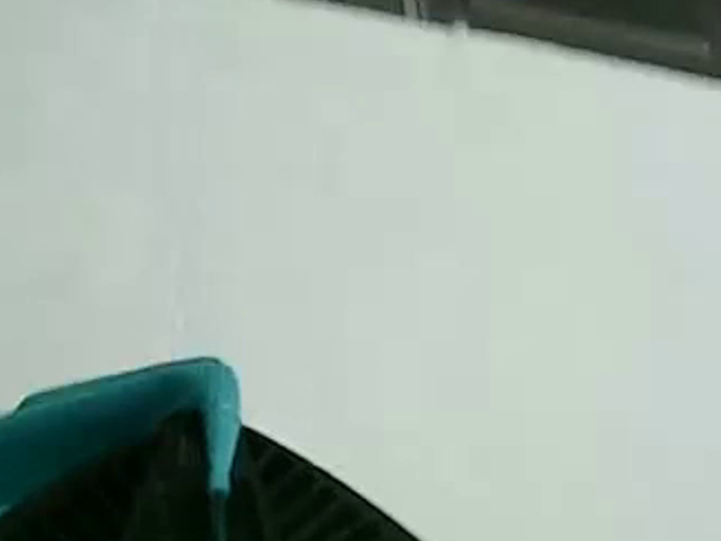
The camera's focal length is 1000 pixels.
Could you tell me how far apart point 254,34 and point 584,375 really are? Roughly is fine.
roughly 23 cm

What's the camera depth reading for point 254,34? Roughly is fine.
Around 50 cm.

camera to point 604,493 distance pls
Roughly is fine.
44 cm.

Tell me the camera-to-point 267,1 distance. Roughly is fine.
It's roughly 52 cm from the lens.

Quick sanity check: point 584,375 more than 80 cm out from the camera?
No

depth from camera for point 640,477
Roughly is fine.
It's about 45 cm away.

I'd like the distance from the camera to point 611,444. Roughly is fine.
It's about 45 cm away.

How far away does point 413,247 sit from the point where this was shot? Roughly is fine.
Somewhere near 47 cm.

